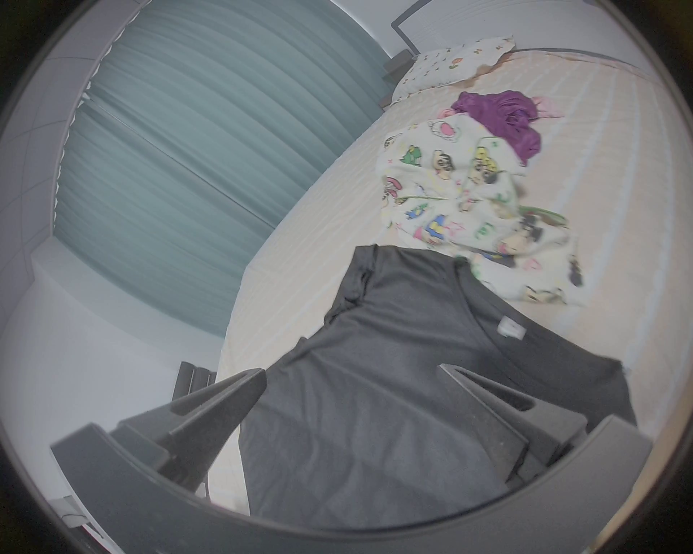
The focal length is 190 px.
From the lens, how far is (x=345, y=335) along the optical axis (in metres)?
0.28

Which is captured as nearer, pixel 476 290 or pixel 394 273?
pixel 476 290

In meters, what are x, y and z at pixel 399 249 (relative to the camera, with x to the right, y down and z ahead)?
(0.084, -0.045, 0.291)

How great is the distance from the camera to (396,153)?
0.29 m

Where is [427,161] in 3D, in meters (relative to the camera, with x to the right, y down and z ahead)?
(0.122, -0.174, 0.239)

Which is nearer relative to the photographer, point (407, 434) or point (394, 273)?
point (407, 434)

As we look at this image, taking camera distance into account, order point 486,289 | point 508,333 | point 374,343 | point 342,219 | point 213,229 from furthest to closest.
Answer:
point 213,229 → point 342,219 → point 374,343 → point 486,289 → point 508,333

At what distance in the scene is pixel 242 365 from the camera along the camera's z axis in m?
0.54

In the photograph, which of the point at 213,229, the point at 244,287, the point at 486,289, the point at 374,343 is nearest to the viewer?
the point at 486,289

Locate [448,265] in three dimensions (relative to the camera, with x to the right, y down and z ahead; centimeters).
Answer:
(11.5, -1.4, 19.4)

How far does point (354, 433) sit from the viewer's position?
0.611 feet

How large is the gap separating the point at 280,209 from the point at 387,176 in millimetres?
1364

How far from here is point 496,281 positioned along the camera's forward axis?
15.5 centimetres

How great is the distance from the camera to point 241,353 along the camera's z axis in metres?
0.59

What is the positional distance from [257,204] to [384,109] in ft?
4.24

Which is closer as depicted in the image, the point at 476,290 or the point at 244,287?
the point at 476,290

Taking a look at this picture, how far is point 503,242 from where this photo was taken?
15.0 cm

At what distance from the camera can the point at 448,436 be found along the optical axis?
0.13m

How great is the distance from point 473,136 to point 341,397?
0.39 meters

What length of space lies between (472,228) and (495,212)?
29mm

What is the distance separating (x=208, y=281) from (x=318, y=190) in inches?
60.70

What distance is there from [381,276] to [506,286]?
0.572 feet

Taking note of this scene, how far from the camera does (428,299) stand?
0.696 ft
